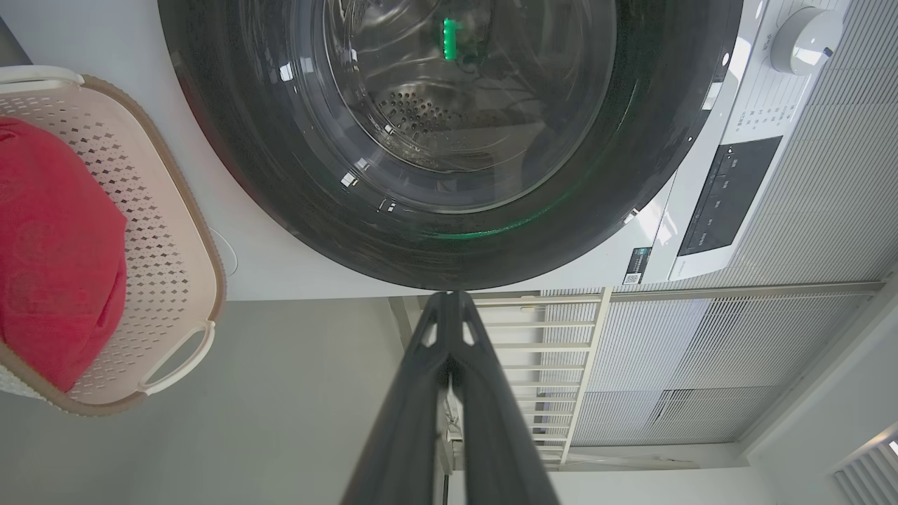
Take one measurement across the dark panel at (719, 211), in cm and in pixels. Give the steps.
True span ≈ 15.2 cm
Opposite edges: (702, 252), (750, 141)
Span in pixels = √((750 − 702)² + (252 − 141)²) = 121 px
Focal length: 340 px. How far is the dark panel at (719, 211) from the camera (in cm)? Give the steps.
Distance = focal length × true span / span in pixels = 340 × 15.2 / 121 = 42.7 cm
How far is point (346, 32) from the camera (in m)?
0.343
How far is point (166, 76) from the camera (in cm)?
33.3
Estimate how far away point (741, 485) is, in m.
2.058
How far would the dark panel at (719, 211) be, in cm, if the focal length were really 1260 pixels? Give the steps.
Distance = focal length × true span / span in pixels = 1260 × 15.2 / 121 = 158.3 cm
